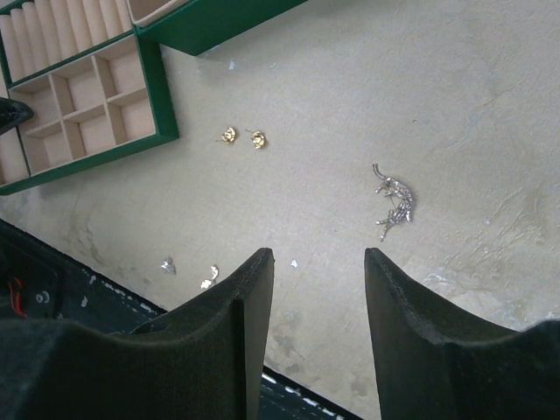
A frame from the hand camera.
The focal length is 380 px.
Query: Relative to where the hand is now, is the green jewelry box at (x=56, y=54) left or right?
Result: Left, no doubt.
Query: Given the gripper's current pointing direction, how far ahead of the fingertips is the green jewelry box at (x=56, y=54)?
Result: 24.6 centimetres ahead.
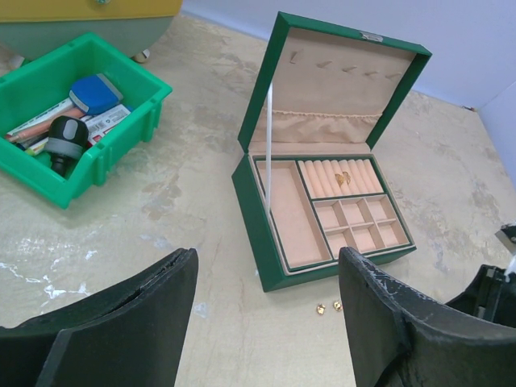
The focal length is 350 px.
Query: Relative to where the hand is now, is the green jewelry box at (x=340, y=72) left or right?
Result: Right, no doubt.
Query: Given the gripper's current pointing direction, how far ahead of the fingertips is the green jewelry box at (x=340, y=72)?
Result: 33.1 centimetres ahead.
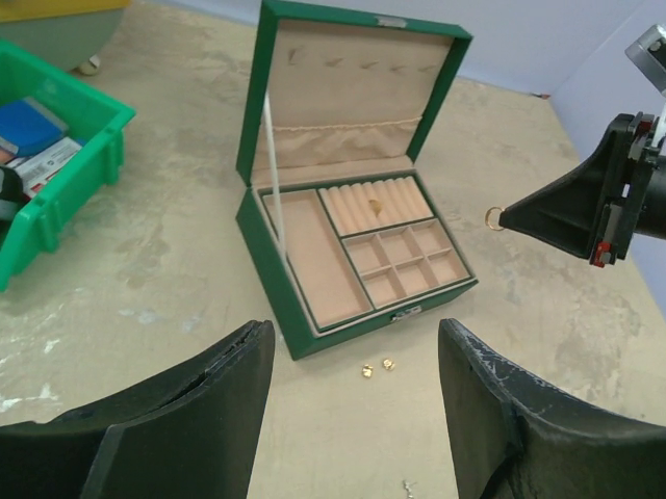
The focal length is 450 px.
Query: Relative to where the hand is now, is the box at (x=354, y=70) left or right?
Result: Left, no doubt.
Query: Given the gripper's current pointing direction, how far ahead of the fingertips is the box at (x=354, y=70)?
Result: 34.5 centimetres ahead.
